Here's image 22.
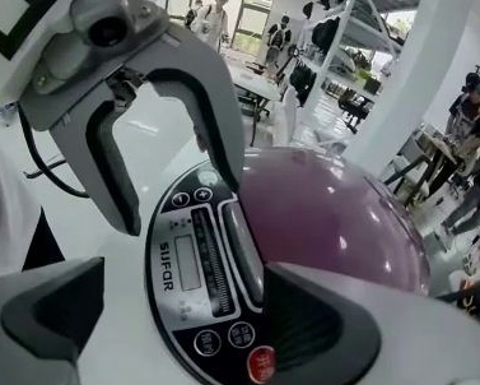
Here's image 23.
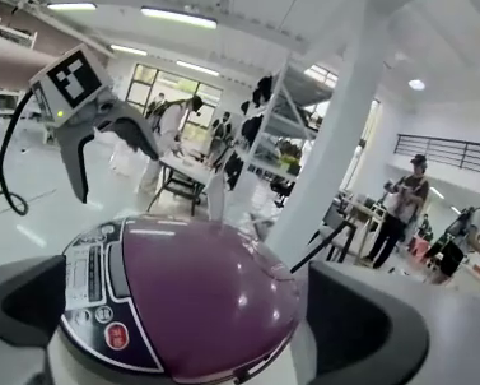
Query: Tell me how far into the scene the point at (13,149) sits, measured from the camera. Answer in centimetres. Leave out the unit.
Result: 138
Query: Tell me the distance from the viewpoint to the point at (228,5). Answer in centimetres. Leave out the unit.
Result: 191
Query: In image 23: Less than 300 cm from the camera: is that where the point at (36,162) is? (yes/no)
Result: Yes
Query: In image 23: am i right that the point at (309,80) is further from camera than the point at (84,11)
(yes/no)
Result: No
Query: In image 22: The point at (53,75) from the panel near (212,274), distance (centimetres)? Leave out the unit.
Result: 17
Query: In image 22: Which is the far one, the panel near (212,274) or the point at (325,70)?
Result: point at (325,70)
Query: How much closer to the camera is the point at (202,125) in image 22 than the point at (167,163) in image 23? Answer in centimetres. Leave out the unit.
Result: 175
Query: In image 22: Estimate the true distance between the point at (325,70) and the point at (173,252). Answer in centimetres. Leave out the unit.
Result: 147
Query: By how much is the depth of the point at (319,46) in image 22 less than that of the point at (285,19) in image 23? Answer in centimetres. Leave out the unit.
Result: 83
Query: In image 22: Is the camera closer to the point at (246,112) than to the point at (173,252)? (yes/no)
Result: No
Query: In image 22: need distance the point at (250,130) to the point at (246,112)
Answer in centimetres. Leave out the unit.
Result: 28
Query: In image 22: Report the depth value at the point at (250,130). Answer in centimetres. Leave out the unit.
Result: 228
